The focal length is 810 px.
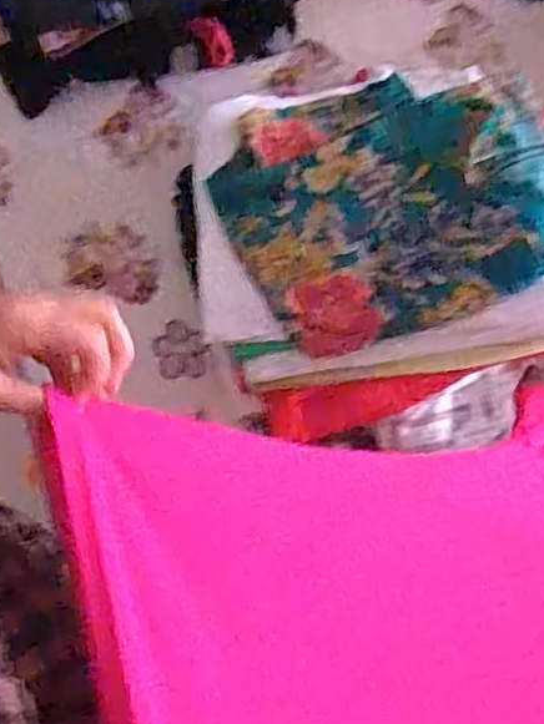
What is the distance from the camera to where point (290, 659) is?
0.518 metres

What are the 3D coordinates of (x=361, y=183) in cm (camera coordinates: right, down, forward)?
(7.7, -15.6, 69.5)

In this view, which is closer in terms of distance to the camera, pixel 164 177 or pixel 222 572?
pixel 222 572

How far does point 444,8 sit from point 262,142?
0.346 meters

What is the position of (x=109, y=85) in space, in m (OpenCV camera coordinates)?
(-0.173, -0.295, 0.834)

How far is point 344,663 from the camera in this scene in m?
0.527

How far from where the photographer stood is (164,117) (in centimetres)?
82.1

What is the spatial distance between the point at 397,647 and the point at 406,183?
369 millimetres

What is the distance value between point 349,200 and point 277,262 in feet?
0.276

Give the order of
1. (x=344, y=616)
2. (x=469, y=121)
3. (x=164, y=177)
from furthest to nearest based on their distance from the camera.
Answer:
(x=164, y=177) > (x=469, y=121) > (x=344, y=616)

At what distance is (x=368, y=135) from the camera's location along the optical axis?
0.710m

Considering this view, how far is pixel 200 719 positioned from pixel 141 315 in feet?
1.262

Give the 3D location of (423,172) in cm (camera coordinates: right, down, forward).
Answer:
(12.8, -16.3, 68.3)

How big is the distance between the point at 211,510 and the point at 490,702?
0.223 metres

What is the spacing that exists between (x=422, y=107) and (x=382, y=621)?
1.421 feet

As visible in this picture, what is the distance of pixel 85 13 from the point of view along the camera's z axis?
78.3cm

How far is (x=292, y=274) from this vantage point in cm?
67.2

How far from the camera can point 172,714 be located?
48.7 cm

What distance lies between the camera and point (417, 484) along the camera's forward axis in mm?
552

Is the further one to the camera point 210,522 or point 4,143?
point 4,143

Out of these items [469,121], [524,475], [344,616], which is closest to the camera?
[344,616]

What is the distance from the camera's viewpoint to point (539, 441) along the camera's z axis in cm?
61.3
